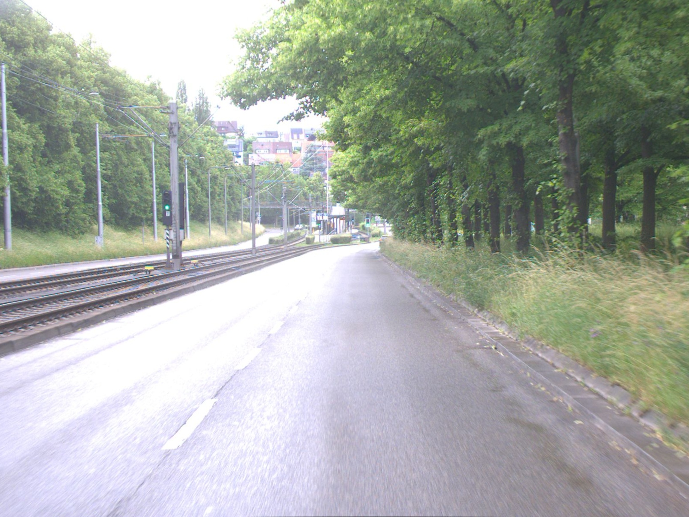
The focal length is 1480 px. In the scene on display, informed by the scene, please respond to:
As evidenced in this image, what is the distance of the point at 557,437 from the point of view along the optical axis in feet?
36.5

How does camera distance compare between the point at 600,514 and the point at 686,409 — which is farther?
the point at 686,409

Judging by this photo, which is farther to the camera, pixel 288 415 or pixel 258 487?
pixel 288 415

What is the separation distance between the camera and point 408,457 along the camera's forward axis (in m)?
9.97

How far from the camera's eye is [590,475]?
933cm

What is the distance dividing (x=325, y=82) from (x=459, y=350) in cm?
1197

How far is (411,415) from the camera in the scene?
12.3m

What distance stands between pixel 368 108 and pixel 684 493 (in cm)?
2767

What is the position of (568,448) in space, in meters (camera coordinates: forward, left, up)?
(10.72, -1.63, -1.37)

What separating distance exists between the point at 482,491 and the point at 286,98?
75.2 ft

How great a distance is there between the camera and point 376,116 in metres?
31.6

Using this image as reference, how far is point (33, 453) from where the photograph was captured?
10.3 m

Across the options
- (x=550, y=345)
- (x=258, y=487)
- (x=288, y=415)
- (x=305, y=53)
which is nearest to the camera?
(x=258, y=487)

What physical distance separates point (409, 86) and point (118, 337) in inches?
607

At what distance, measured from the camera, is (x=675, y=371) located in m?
11.1

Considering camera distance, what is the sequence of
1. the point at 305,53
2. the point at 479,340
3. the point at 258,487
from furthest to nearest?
the point at 305,53, the point at 479,340, the point at 258,487

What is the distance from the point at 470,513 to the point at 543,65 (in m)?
18.6

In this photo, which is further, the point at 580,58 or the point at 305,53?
the point at 305,53

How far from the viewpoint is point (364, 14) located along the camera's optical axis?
1119 inches

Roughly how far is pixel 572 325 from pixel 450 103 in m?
16.2

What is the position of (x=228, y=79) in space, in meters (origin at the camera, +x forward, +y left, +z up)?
(30.23, 2.37, 3.65)

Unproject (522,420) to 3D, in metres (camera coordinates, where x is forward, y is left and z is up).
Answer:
(12.31, -1.49, -1.34)

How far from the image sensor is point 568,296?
1835 cm
